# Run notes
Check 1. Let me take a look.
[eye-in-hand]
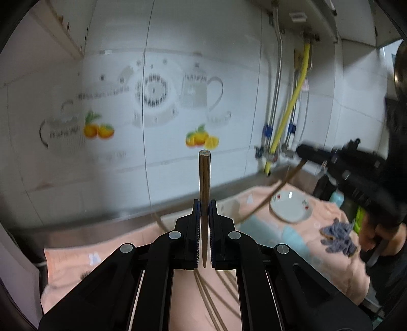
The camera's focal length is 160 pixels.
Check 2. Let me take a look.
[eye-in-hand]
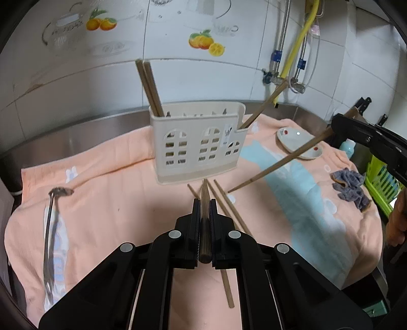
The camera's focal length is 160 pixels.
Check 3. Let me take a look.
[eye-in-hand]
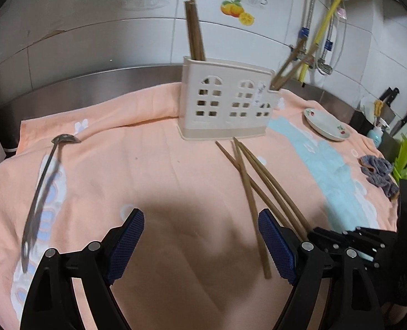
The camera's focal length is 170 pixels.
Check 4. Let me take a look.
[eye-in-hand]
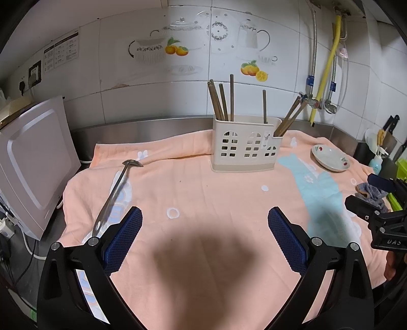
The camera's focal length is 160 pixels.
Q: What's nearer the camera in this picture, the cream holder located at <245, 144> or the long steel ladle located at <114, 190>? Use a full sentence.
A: Of the two, the cream holder located at <245, 144> and the long steel ladle located at <114, 190>, the one nearest the camera is the long steel ladle.
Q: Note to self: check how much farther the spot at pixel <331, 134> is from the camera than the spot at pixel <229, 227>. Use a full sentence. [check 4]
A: Along the optical axis, the spot at pixel <331, 134> is offset behind the spot at pixel <229, 227> by 306 mm.
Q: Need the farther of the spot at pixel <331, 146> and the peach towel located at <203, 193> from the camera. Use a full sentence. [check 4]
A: Of the spot at pixel <331, 146> and the peach towel located at <203, 193>, the camera is farther from the spot at pixel <331, 146>.
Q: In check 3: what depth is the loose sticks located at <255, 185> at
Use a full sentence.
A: In camera coordinates, the loose sticks located at <255, 185> have a depth of 241 mm.
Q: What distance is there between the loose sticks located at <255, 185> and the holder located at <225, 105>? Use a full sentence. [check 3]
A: Going straight from the loose sticks located at <255, 185> to the holder located at <225, 105> covers 142 mm.
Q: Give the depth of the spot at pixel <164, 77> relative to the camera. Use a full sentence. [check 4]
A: As far as I can tell, the spot at pixel <164, 77> is 386 mm from the camera.
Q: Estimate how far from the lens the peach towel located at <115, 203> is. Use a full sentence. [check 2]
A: The peach towel located at <115, 203> lies at roughly 247 mm from the camera.
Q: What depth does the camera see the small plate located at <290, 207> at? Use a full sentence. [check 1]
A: The z-distance from the camera to the small plate located at <290, 207> is 551 mm.
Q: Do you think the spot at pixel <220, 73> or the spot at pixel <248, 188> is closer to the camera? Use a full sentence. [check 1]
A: Of the spot at pixel <248, 188> and the spot at pixel <220, 73>, the one nearer the lens is the spot at pixel <220, 73>.
